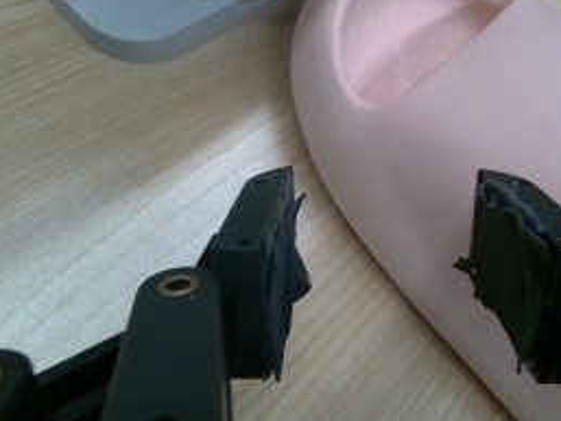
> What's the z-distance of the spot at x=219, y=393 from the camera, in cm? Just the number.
5.5
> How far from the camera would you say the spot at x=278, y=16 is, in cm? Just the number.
19.9
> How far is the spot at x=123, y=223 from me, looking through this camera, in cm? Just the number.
15.6
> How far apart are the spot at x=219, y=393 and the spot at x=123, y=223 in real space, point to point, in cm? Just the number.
11.0
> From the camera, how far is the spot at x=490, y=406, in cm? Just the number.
15.8
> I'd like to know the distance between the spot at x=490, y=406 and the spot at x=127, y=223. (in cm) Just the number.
13.7
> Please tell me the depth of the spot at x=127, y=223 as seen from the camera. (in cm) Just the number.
15.6
